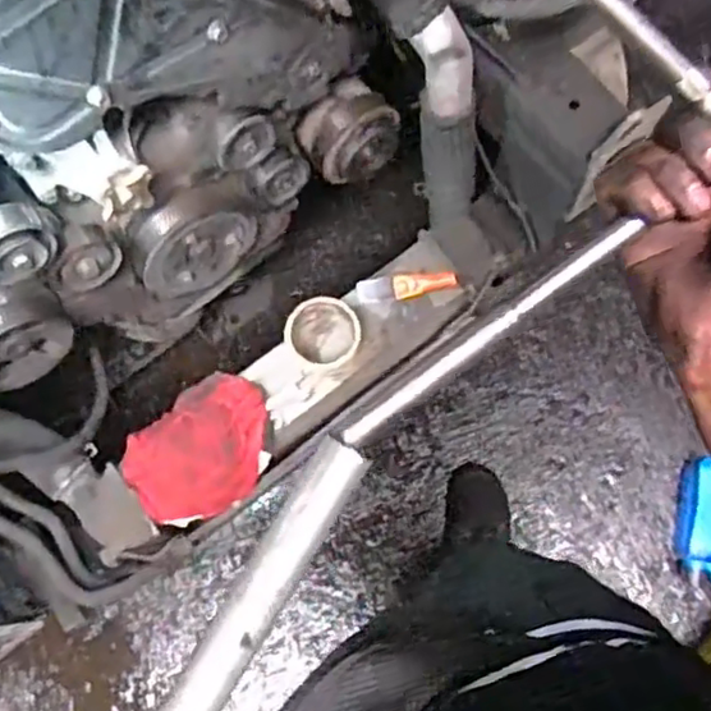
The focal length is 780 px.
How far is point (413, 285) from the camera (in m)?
0.986
